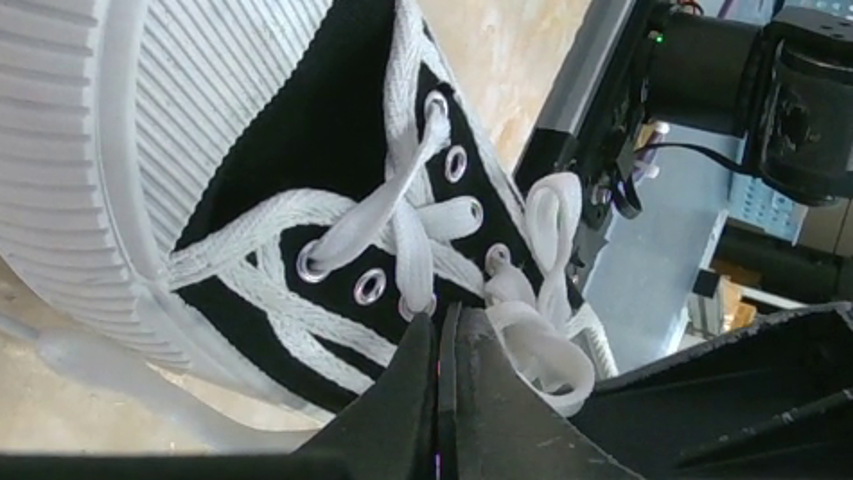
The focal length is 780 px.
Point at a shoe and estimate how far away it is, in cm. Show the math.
Location: (236, 186)
Opposite edges: (47, 299), (416, 9)
Span in the image = √((416 - 47)² + (299 - 9)²) = 469 px
True span ≈ 8.9 cm
Depth = focal length · true span / span in the image = 780 · 8.9 / 469 = 14.8 cm
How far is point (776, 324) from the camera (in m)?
0.178
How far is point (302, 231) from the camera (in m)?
0.153
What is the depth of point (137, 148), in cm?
11.8
